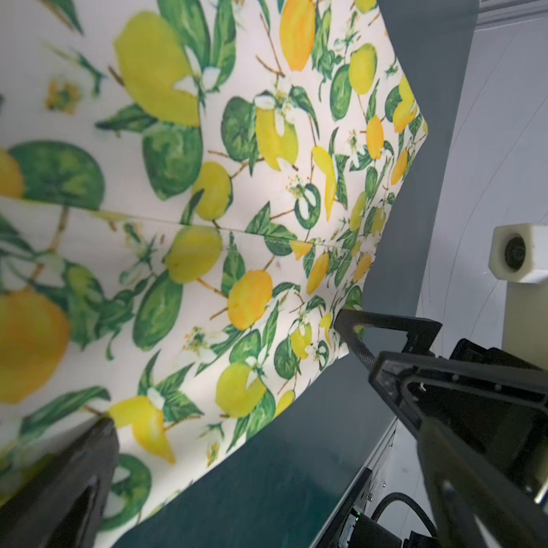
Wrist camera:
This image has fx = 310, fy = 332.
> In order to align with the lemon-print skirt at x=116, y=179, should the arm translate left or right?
left
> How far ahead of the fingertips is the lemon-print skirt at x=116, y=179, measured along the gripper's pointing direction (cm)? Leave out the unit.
2.2
